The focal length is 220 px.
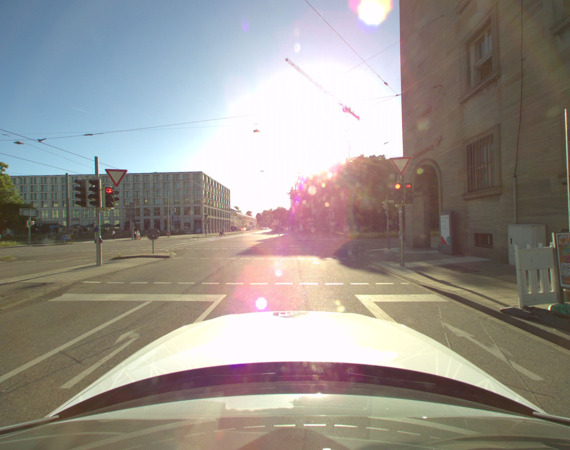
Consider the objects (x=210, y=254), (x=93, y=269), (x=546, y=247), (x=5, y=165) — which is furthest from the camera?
(x=5, y=165)

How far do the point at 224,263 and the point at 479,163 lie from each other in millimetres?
11136

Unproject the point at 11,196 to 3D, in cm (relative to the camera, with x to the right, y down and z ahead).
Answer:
(-4536, -461, 3752)

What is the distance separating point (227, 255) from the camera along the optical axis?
12.6 metres

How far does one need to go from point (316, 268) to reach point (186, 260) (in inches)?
251

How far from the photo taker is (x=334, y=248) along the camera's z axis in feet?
52.7

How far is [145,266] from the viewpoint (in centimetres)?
903

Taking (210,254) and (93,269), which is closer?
(93,269)

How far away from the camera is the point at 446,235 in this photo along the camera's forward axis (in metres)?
10.0

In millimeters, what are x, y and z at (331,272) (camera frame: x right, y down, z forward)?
(1620, 1649, 7700)

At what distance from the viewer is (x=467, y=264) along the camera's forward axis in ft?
25.0

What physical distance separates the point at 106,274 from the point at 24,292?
7.53 ft

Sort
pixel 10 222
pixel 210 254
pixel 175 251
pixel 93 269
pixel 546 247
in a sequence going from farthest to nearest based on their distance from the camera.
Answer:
pixel 10 222 > pixel 175 251 > pixel 210 254 > pixel 93 269 > pixel 546 247

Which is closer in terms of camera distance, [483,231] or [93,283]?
[93,283]

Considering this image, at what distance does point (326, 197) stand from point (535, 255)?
4060 cm

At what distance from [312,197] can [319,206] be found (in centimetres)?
341

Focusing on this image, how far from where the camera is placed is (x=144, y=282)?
648 cm

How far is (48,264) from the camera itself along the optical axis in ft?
34.9

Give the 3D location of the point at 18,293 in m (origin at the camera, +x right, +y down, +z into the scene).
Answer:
(-6.29, 1.59, 5.31)

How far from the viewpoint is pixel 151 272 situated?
7.98 meters

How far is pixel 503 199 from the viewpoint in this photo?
7.69 meters

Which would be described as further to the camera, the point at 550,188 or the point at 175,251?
the point at 175,251

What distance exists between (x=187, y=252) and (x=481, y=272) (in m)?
14.5
